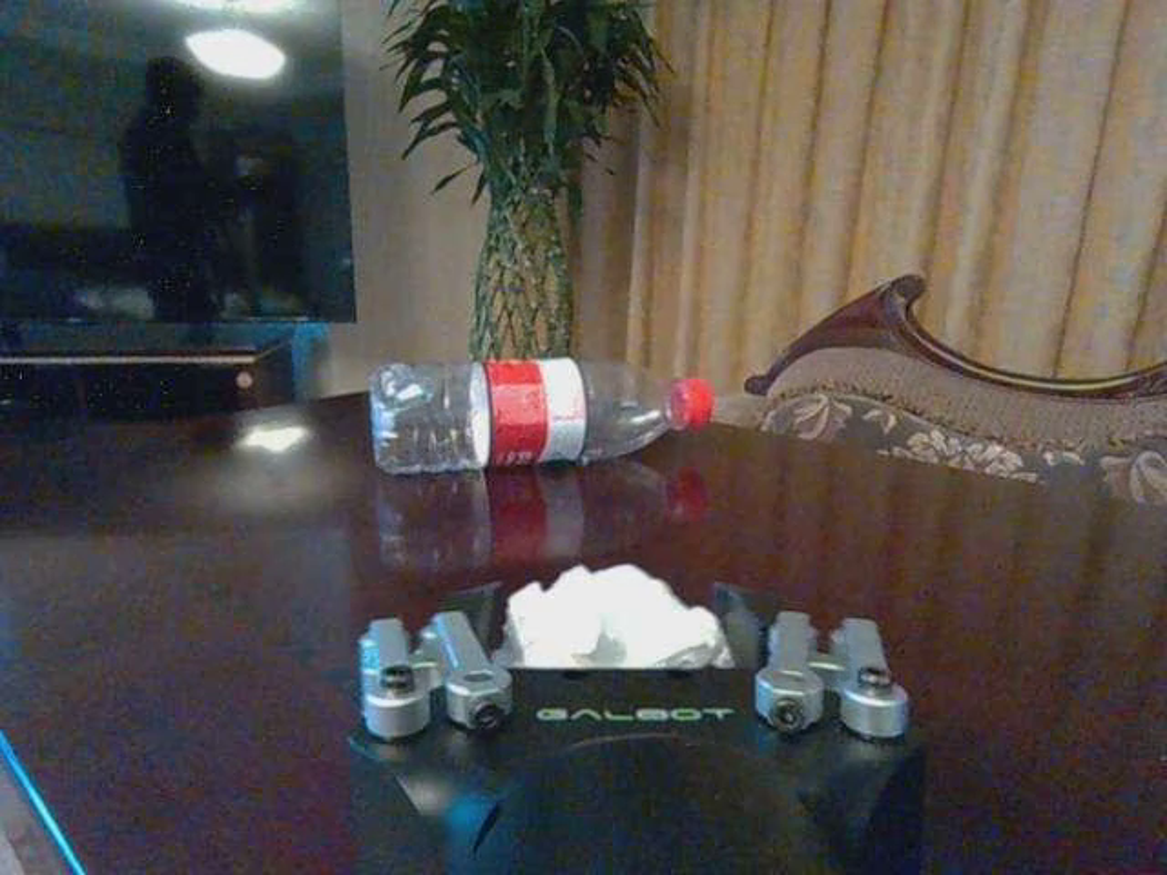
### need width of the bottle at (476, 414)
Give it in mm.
58 mm

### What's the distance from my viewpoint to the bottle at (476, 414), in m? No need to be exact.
0.39 m

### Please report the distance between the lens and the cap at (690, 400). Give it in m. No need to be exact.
0.45 m

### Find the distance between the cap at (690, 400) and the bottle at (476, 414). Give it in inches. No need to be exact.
5 in

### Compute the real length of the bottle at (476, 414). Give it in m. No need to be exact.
0.21 m

